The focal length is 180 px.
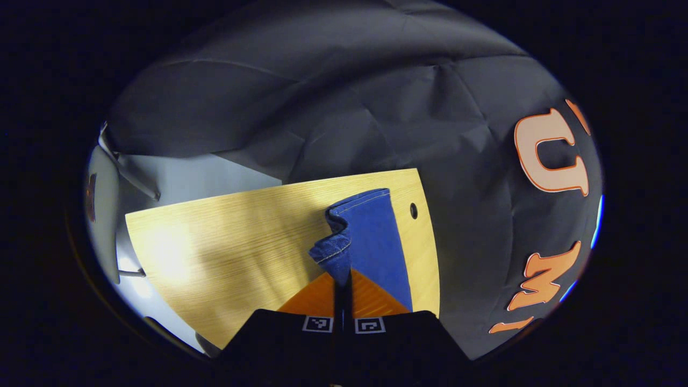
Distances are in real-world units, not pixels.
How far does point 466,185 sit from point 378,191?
38.8 centimetres

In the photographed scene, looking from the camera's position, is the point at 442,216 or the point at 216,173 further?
the point at 216,173

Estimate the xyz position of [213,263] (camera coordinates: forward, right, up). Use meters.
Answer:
(0.155, -0.161, -0.094)

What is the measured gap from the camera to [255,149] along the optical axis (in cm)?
80.1

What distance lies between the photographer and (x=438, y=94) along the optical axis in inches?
17.66

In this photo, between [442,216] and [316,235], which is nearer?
[316,235]

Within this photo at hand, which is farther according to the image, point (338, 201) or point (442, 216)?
point (442, 216)

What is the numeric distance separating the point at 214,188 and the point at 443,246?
3.870ft

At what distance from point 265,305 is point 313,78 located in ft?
2.04

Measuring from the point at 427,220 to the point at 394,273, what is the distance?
336 mm

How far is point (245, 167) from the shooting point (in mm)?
885

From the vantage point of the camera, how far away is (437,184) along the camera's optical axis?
0.62 m

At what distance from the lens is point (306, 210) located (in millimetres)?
268

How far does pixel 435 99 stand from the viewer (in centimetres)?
46.9

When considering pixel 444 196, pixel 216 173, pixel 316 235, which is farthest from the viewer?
pixel 216 173

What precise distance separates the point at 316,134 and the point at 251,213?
61.6 cm

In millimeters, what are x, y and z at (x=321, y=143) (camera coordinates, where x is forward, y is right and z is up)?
(747, -98, 278)

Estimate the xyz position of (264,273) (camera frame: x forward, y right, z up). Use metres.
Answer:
(0.198, -0.107, -0.119)

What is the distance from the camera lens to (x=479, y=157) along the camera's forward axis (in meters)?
0.45

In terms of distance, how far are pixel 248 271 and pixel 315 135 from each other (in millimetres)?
689

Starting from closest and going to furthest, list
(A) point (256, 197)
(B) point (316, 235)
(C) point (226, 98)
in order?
1. (A) point (256, 197)
2. (B) point (316, 235)
3. (C) point (226, 98)

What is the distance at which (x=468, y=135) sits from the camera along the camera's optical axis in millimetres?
460

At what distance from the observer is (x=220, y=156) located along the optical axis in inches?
30.16
